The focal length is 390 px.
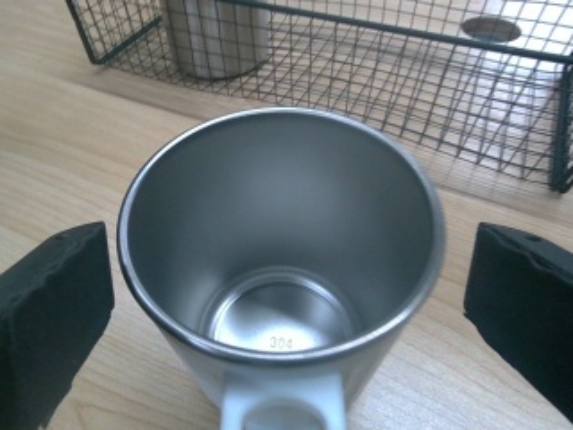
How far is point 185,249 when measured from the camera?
0.480ft

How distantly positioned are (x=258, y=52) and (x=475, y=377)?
0.904 feet

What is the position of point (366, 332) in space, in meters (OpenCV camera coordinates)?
(0.017, 0.025, 0.083)

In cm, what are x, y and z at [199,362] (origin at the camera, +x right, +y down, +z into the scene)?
(-2.0, 3.5, 9.0)

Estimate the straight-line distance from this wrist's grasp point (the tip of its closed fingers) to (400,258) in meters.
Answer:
0.042

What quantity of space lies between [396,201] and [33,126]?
295 millimetres

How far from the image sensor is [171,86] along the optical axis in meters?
0.320

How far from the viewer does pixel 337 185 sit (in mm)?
147

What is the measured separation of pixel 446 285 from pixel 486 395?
52 millimetres

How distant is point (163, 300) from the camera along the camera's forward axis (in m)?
0.130

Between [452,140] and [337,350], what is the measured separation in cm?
23.2

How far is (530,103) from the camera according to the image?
11.73 inches

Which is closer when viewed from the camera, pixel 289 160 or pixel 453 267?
pixel 289 160

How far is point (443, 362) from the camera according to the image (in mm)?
182

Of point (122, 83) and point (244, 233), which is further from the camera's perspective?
point (122, 83)

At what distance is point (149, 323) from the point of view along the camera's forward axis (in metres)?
0.190

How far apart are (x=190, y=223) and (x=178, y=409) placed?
0.280 ft

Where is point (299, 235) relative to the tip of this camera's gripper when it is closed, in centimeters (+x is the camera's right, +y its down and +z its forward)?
(0.6, 0.3, 6.0)

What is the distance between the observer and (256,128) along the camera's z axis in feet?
0.448

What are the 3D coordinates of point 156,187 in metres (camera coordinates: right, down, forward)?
(-0.041, -0.009, 0.121)

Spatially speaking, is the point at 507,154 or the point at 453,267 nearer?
the point at 453,267

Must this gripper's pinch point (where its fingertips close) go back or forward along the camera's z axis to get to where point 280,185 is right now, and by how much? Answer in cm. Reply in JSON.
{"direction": "forward", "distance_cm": 4.2}

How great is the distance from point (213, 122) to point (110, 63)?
0.280 meters

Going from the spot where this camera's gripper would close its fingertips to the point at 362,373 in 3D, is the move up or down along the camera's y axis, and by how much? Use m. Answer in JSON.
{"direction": "down", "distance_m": 0.036}

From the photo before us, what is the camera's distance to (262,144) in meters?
0.141

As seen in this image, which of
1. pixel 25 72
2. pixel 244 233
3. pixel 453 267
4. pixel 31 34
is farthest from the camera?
pixel 31 34

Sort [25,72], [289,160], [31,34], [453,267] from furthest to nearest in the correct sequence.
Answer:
[31,34] > [25,72] > [453,267] > [289,160]
